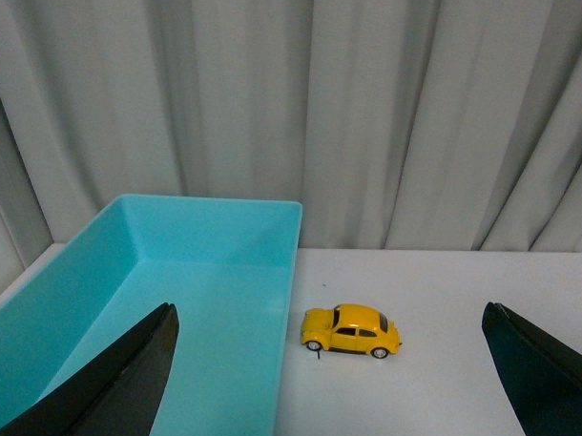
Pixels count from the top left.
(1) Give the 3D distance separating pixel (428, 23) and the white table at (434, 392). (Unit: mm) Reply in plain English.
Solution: The distance from pixel (428, 23) to the white table at (434, 392) is 378 mm.
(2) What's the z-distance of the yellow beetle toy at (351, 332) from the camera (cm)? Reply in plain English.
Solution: The camera is separated from the yellow beetle toy at (351, 332) by 39.4 cm.
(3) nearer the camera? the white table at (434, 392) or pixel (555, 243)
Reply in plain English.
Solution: Between the white table at (434, 392) and pixel (555, 243), the one closer to the camera is the white table at (434, 392).
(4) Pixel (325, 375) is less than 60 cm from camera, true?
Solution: yes
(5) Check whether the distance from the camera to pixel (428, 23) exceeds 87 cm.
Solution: no
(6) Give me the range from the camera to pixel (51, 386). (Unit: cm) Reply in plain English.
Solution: From the lens, pixel (51, 386) is about 36.1 cm away.
